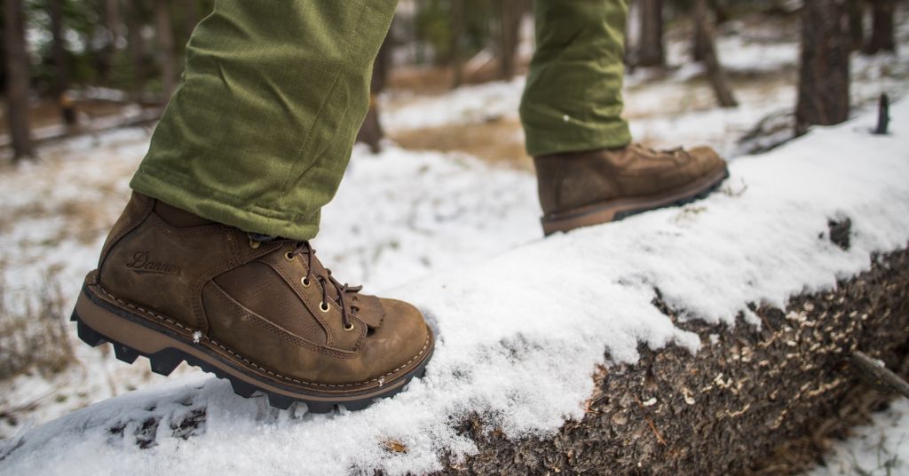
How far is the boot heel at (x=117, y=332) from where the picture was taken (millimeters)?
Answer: Looks like 532 millimeters.
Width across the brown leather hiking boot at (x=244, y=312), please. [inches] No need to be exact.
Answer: Something like 5 inches.
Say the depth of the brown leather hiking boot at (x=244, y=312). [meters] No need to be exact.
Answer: Estimated at 0.55 meters.
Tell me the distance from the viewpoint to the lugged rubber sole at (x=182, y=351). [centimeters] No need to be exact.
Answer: Maybe 54 centimeters.
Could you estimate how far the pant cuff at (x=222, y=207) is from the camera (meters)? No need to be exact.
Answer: 0.51 meters, roughly.
